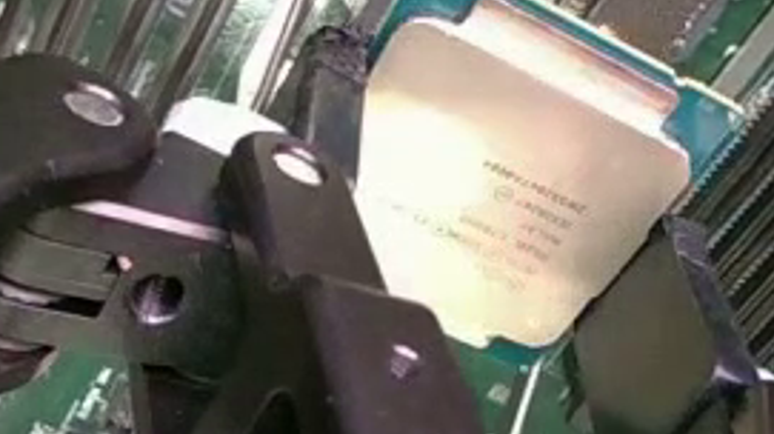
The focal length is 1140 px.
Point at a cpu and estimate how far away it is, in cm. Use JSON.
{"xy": [515, 204], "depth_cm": 15.0}
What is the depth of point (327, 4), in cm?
18.5
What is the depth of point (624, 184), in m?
0.15
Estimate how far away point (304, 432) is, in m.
0.08
